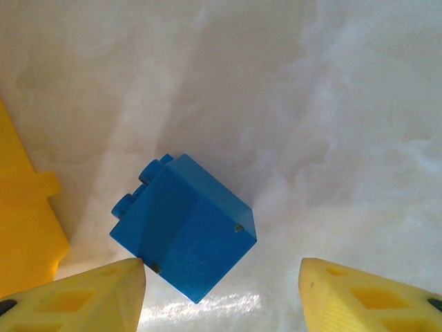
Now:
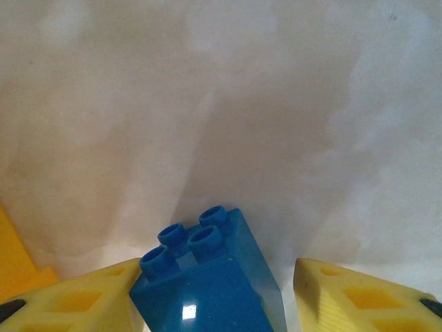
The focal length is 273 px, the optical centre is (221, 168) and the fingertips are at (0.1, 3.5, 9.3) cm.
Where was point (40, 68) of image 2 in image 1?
out of view
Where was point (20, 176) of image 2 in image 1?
[28, 88]
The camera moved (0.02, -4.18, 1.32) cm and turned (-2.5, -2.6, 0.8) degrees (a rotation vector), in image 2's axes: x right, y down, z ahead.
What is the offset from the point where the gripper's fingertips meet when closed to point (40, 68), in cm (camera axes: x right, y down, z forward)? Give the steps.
Same point in image 1: out of view, so can't triangulate
Depth by eye ≈ 9.4 cm
Right of the camera = (x − centre x) × depth ÷ focal length = (40 − 221) × 9.4 ÷ 273 = -6.2 cm
Down from the camera = (y − centre y) × depth ÷ focal length = (68 − 168) × 9.4 ÷ 273 = -3.4 cm
From the fingertips = (right, down, depth) − fingertips = (-6.2, -3.4, 9.4) − (0.1, 3.5, 9.3) = (-6.3, -6.9, 0.1) cm
Would closing now pinch that exact spot? no
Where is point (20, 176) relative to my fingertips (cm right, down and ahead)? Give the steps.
Same point in image 1: (28, 88)
Lens distortion: small
With the camera's turn undone = (28, 88) rotated by (2.5, 2.6, -0.8) degrees = (42, 80)
Parallax in y = 80 − 176 = -96 px
Pixels from centre = 80 − 168 = -88 px
Depth = (focal length × move down − pixels from centre × move ahead) ÷ parallax = (273 × (-4.18) − (-88) × 1.32) ÷ (-96) = (-1141.14 − (-116.16)) ÷ (-96) = -1024.98 ÷ (-96) = 10.7 cm
Right of the camera = (x − centre x) × depth ÷ focal length = (20 − 221) × 10.7 ÷ 273 = -7.9 cm
Down from the camera = (y − centre y) × depth ÷ focal length = (176 − 168) × 10.7 ÷ 273 = 0.3 cm
From the fingertips = (right, down, depth) − fingertips = (-7.9, 0.3, 10.7) − (0.1, 3.5, 9.3) = (-8.0, -3.2, 1.4) cm
Would closing now pinch that exact spot? no
